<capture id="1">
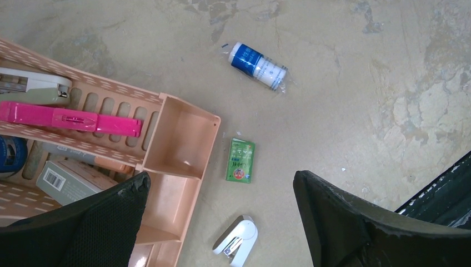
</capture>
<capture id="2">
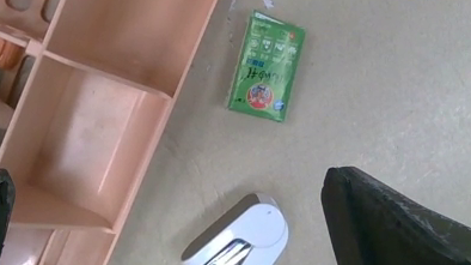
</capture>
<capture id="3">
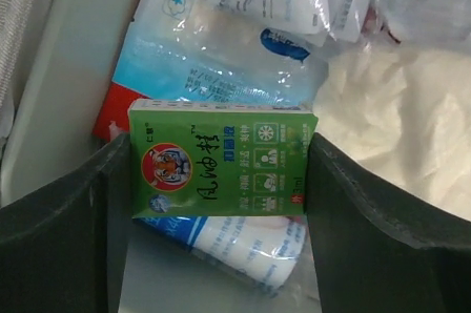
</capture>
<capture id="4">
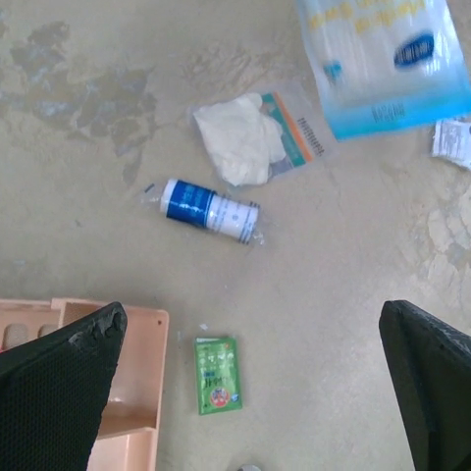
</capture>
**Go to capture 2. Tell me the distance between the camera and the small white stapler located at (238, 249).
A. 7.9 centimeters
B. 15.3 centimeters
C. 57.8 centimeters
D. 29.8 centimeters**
D

